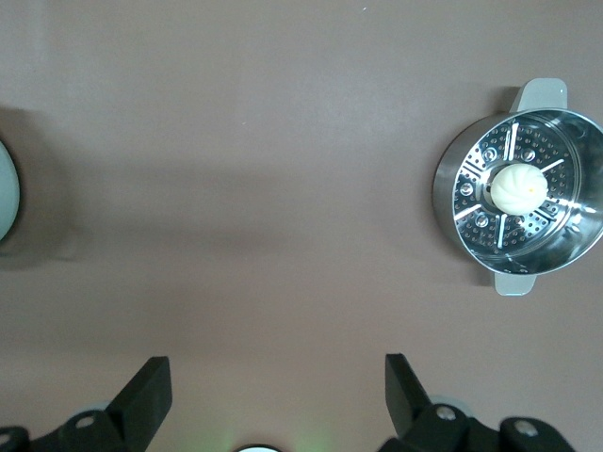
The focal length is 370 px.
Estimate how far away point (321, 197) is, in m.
0.575
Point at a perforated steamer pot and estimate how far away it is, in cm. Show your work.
Pixel: (524, 245)
Endpoints: (478, 121), (579, 255)
Apparent size = √((579 - 478)² + (255 - 121)²) = 168 px
Actual size ≈ 25.3 cm
Distance = focal length × actual size / apparent size = 370 × 25.3 / 168 = 55.7 cm
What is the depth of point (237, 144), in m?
0.555
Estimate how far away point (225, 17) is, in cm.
51.3
